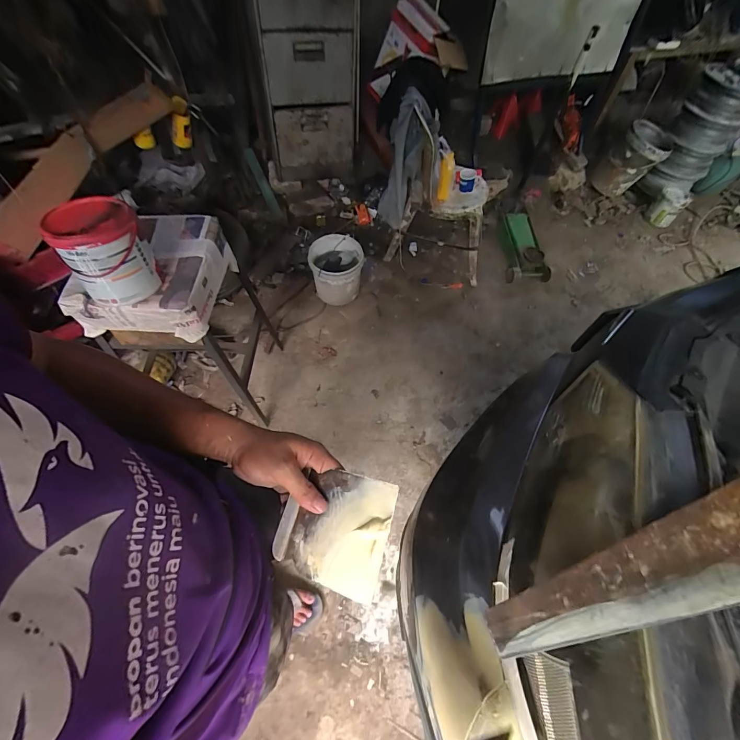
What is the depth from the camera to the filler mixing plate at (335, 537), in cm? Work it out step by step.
Edges: (355, 473), (323, 588)
Actual size parallel to the image plane ≈ 12.9 cm
Size in pixels = sqrt((355 - 323)^2 + (588 - 473)^2) = 119 px
Focal length ≈ 360 px
Distance = focal length * actual size / size in pixels = 360 * 12.9 / 119 = 39.0 cm
